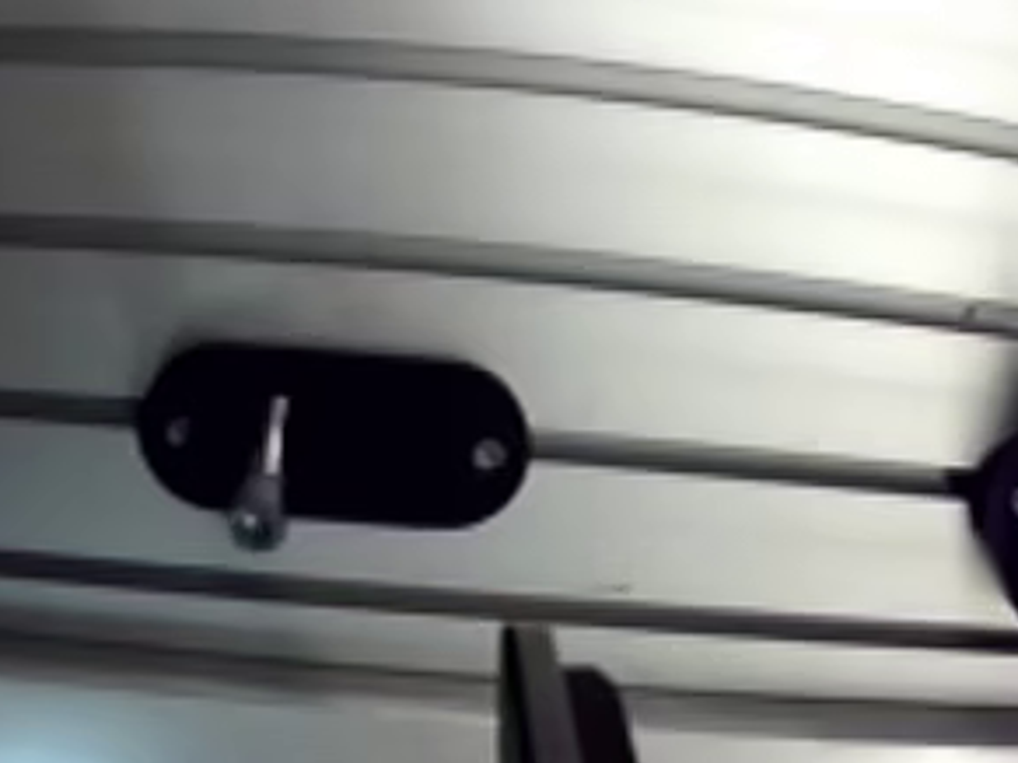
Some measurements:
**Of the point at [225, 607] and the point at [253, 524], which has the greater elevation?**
The point at [253, 524]

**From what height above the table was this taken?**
13.4 inches

